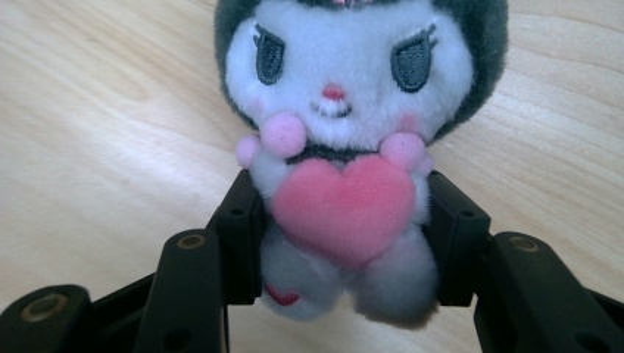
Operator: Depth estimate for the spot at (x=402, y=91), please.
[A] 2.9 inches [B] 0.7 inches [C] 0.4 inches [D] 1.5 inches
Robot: [A]
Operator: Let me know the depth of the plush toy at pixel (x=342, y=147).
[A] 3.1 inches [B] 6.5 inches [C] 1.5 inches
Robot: [A]
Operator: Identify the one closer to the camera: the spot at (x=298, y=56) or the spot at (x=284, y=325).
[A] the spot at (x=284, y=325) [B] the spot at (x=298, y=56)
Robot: [B]
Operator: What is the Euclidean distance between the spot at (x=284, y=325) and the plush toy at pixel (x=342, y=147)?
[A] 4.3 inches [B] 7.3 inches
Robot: [A]
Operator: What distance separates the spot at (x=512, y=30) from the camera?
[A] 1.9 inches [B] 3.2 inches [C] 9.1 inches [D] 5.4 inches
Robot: [D]
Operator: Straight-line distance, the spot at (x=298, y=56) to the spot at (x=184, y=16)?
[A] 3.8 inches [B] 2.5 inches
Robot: [A]
